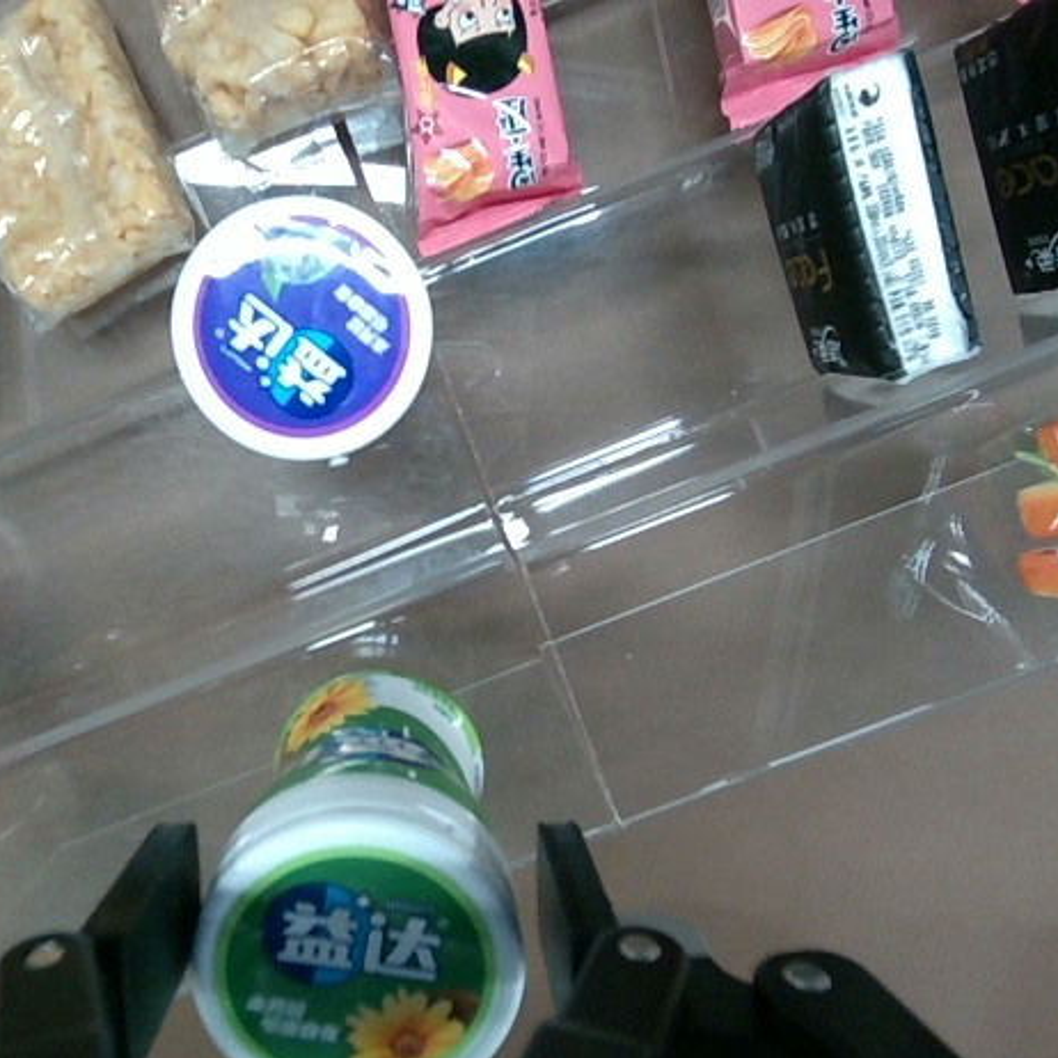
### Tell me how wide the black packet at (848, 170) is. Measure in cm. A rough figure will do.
5

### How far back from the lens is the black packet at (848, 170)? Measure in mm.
207

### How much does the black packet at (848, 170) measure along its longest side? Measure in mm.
73

